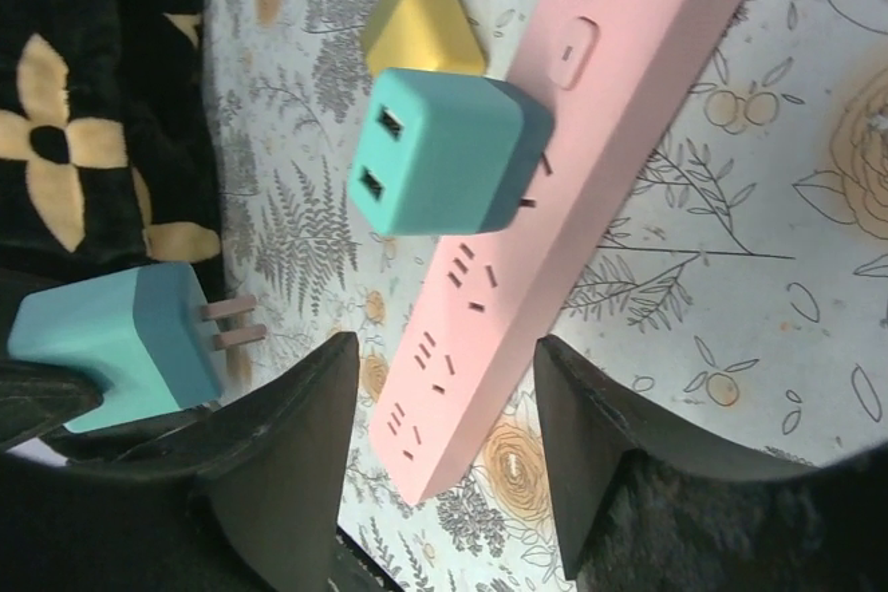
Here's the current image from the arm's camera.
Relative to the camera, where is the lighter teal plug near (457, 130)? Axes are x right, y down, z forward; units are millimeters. (2, -36, 141)
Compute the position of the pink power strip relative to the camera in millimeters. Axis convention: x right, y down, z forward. (45, -65, 139)
